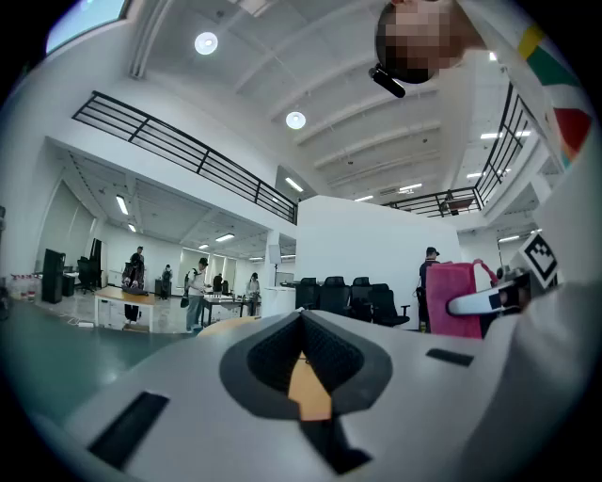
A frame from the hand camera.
The white wall at (377, 234) has a depth from the camera of 3.2 m.
From where the picture was taken, the spot at pixel (325, 222) is about 4.2 m away.
The spot at pixel (226, 216) appears at a camera distance of 3.5 m.
In terms of distance to the camera, between the spot at pixel (272, 132) and the black balcony railing at (188, 155) the larger belongs to the spot at pixel (272, 132).
